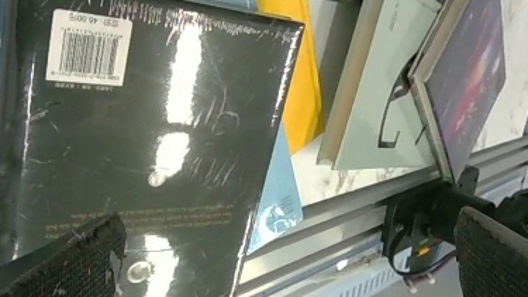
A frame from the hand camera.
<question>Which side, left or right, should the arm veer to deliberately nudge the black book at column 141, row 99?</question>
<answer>left</answer>
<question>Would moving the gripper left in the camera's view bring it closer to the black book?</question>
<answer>yes</answer>
